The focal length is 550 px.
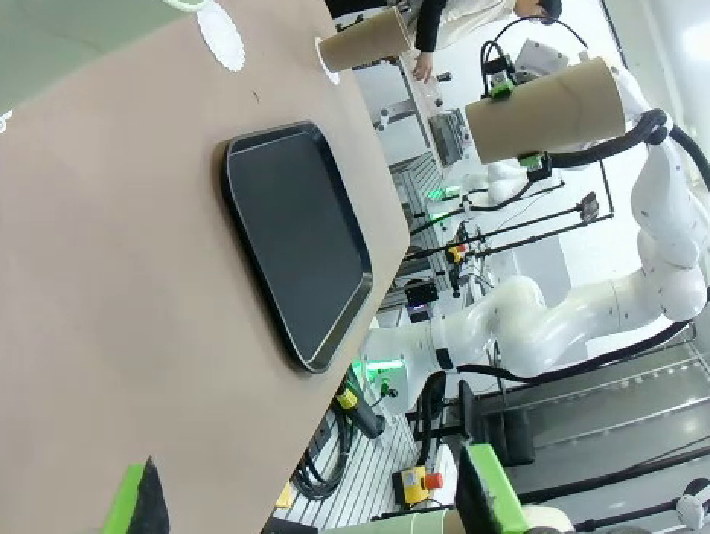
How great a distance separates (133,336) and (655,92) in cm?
442.1

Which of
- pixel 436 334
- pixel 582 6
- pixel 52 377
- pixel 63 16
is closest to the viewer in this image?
pixel 63 16

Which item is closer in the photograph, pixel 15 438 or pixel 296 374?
pixel 15 438

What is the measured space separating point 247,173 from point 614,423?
3795 millimetres

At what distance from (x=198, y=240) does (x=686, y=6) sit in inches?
159.59

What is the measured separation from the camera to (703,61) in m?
3.184

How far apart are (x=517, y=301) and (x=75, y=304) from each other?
2.761ft

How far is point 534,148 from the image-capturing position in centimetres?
55.4

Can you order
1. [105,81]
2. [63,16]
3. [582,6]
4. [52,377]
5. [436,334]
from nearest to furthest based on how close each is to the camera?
1. [63,16]
2. [52,377]
3. [105,81]
4. [436,334]
5. [582,6]

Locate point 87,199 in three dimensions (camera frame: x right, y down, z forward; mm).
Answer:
(-179, -47, 341)

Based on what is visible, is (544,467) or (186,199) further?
(544,467)

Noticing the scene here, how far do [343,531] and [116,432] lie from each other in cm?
56.3

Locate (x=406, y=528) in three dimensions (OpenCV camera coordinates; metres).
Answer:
(0.077, 0.367, 0.720)

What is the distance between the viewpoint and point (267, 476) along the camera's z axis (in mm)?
449

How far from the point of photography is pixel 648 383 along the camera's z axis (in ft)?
12.645

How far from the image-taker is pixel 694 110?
11.552 ft

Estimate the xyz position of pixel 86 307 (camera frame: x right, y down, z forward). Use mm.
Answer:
(-165, 24, 311)

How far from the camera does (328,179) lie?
0.896 meters

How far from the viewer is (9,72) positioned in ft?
0.680

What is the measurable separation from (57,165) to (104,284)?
0.279 feet

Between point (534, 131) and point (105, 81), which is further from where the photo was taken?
point (534, 131)

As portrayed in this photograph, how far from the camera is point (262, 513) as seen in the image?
42.1cm

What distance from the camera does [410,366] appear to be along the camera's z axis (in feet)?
3.306
